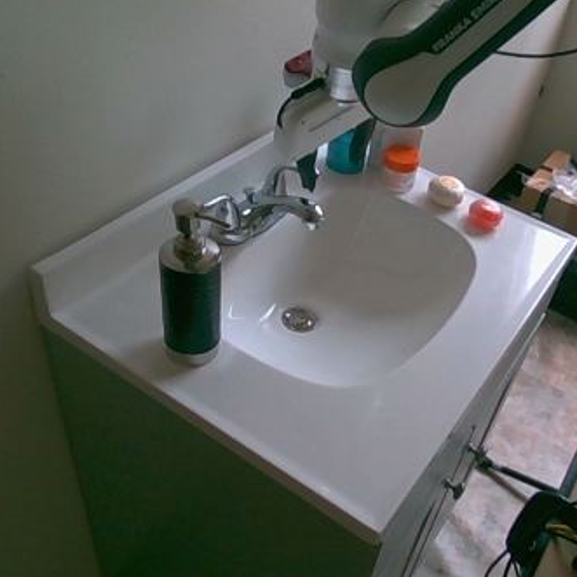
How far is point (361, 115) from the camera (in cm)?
90.3
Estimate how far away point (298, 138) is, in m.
0.84
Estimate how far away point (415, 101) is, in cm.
68.0
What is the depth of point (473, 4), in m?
0.60
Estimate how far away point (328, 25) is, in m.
0.75
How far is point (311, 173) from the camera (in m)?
0.93
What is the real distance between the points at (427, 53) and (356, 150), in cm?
34.9
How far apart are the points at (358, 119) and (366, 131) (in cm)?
5.5
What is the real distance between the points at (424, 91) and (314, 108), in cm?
18.9
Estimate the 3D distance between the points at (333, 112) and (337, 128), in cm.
2.9
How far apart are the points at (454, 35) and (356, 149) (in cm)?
37.1
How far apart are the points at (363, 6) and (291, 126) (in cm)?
16.4
